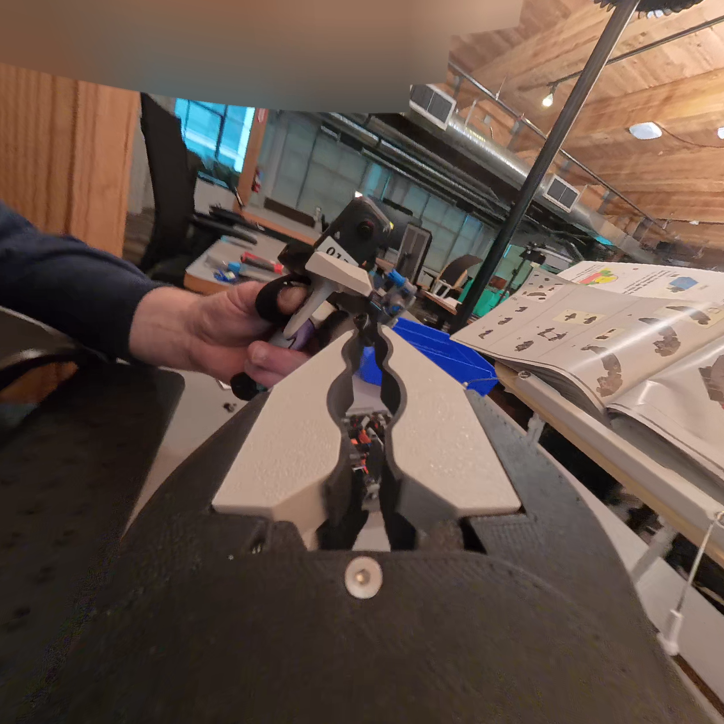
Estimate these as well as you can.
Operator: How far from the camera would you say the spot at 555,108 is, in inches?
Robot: 163.0 inches.
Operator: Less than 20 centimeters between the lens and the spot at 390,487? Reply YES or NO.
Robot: YES
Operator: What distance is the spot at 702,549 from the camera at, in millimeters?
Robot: Estimated at 203 millimeters.
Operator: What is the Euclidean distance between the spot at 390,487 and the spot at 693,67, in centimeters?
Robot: Roughly 500.7 centimeters.
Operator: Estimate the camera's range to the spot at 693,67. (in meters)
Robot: Somewhere near 2.868 meters.
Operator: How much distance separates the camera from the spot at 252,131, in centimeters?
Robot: 418.9 centimeters, roughly.
